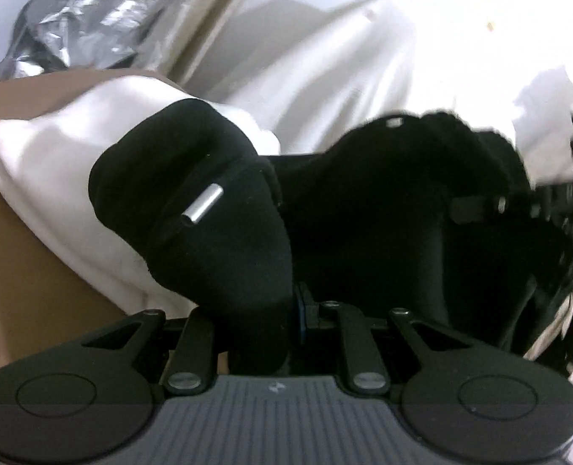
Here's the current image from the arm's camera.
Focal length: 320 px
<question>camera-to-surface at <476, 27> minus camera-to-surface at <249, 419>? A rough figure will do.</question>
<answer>By about 33 inches.</answer>
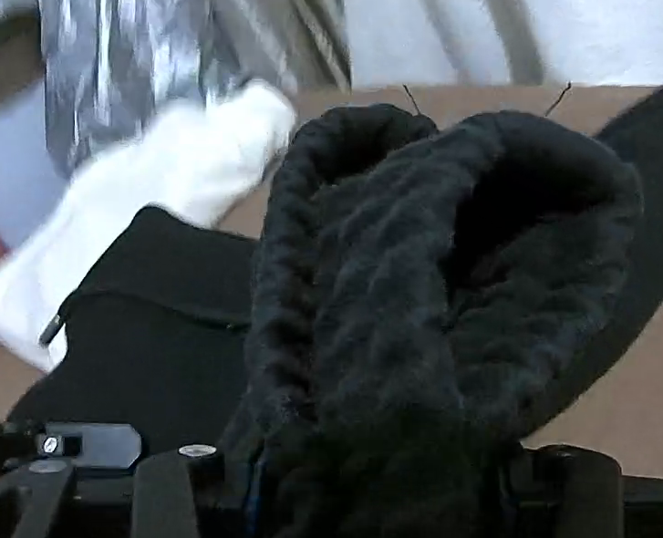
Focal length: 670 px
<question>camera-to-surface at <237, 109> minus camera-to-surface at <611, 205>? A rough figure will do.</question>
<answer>By about 23 inches.</answer>
